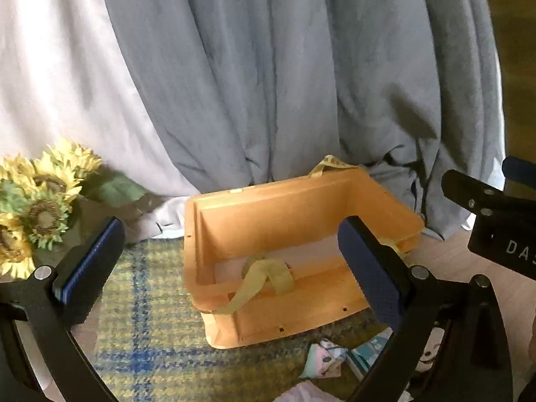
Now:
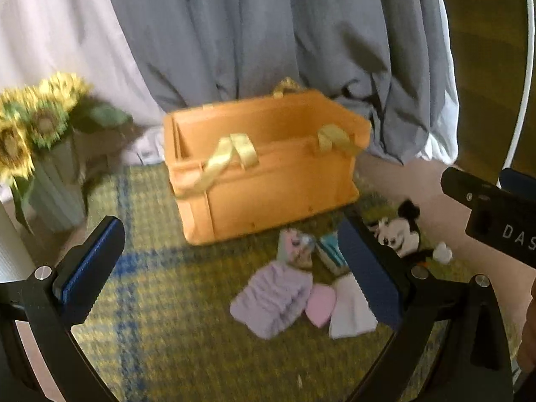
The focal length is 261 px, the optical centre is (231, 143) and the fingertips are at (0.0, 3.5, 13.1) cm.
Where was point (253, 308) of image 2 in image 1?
out of view
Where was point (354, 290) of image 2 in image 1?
out of view
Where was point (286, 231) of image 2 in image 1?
[317, 345]
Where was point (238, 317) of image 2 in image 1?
out of view
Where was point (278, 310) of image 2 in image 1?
out of view
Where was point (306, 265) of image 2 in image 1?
[335, 376]
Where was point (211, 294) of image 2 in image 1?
out of view
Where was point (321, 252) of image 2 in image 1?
[351, 362]
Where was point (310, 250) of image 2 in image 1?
[340, 362]
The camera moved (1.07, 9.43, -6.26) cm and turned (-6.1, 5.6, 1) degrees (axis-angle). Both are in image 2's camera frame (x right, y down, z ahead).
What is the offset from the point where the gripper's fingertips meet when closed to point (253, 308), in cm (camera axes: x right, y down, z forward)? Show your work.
Same point in image 1: out of view, so can't triangulate
Depth by eye ≈ 22.8 cm
Right of the camera ≈ 2.2 cm
Down from the camera ≈ 17.0 cm
From the fingertips = (right, down, depth) - fingertips = (2.2, 17.0, 22.8) - (0.0, 3.5, 13.1) = (2.2, 13.5, 9.7) cm
Would the fingertips close on that exact spot? no
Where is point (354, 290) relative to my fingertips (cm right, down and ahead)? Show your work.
Same point in image 1: out of view, so can't triangulate
Depth by eye ≈ 22.8 cm
Right of the camera ≈ 13.4 cm
Down from the camera ≈ 16.0 cm
From the fingertips = (right, down, depth) - fingertips = (13.4, 16.0, 22.8) - (0.0, 3.5, 13.1) = (13.4, 12.5, 9.7) cm
Would the fingertips close on that exact spot? no
